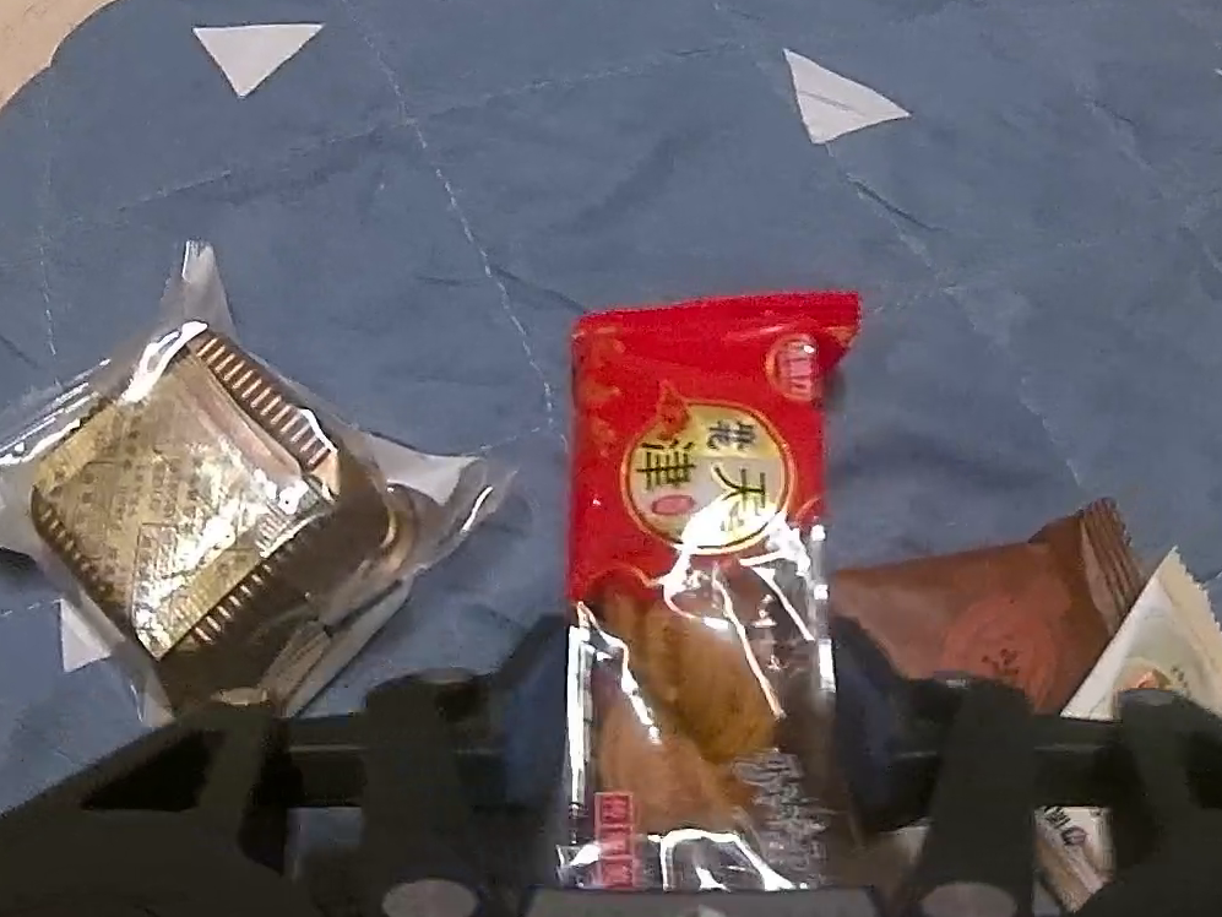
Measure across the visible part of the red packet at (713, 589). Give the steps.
True size ≈ 4.3 cm
Endpoints: (567, 586), (826, 592)
Size in pixels = sqrt((826 - 567)^2 + (592 - 586)^2) = 259 px
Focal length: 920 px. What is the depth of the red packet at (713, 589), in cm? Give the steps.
Distance from the camera = focal length * true size / size in pixels = 920 * 4.3 / 259 = 15.3 cm
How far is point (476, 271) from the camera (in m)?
0.21
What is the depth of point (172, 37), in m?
0.23
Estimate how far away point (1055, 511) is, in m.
0.20
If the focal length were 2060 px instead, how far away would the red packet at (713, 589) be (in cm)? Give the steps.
Distance from the camera = focal length * true size / size in pixels = 2060 * 4.3 / 259 = 34.2 cm
